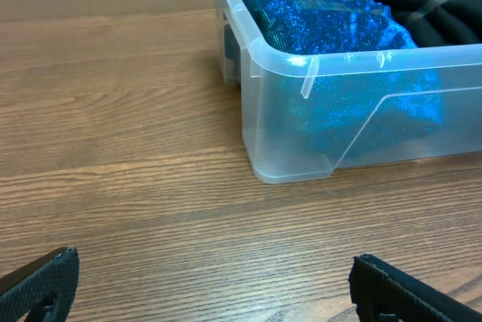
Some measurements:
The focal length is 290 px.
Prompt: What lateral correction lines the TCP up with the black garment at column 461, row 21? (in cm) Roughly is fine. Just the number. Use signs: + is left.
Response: -23

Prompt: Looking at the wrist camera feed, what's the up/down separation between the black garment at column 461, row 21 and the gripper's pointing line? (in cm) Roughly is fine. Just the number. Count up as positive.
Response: +7

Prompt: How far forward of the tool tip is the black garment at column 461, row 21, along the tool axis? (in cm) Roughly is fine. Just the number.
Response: 23

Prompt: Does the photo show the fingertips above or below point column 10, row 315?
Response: above

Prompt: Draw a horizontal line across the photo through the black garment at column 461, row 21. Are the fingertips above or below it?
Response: below

